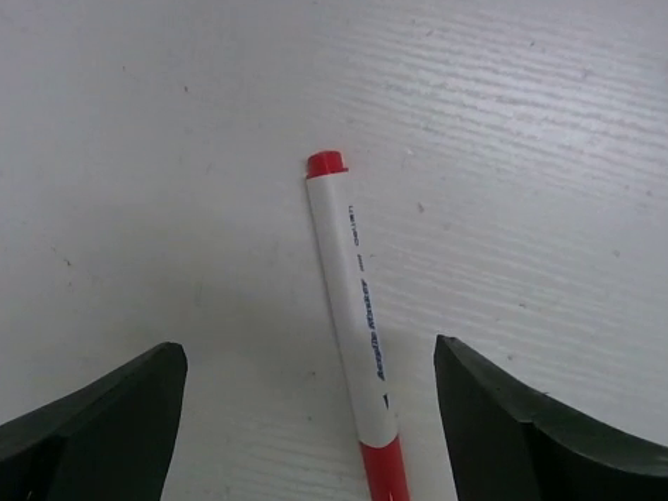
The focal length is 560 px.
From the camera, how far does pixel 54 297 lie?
7.05 inches

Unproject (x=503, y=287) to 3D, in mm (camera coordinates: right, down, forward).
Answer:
(53, 12, 176)

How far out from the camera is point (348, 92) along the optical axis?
0.17 m

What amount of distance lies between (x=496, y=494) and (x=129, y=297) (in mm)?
129

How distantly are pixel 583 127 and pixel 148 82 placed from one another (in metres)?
0.13

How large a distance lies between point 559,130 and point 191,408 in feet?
0.48

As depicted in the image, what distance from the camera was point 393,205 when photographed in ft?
0.57

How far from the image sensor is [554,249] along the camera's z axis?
0.17 metres

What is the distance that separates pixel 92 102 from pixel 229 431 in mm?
113

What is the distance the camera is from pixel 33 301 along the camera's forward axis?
0.18 meters

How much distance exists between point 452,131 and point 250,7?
7.1cm

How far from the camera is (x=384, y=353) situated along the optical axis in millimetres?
179

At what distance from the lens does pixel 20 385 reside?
182 millimetres

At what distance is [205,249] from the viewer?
177 mm

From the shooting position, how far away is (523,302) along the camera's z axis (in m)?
0.18

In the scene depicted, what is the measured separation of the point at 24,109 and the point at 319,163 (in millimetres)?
94

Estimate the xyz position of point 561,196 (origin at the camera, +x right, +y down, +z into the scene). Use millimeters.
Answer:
(70, -16, 173)

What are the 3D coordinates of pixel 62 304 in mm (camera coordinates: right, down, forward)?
(-88, 17, 179)
